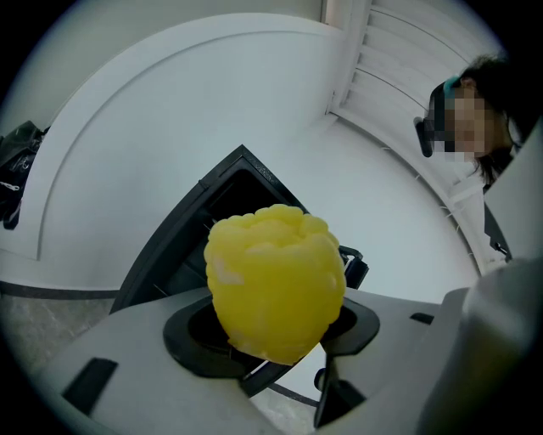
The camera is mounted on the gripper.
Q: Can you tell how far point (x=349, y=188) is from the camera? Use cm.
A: roughly 100 cm
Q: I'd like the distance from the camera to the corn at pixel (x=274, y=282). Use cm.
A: roughly 6 cm
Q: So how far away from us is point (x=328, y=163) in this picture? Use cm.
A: roughly 107 cm
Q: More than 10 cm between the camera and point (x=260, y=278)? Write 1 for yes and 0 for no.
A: 0
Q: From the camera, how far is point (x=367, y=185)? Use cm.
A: roughly 100 cm
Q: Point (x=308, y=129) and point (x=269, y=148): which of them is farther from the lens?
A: point (x=308, y=129)
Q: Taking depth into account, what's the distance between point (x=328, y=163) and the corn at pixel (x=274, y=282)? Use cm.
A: roughly 126 cm
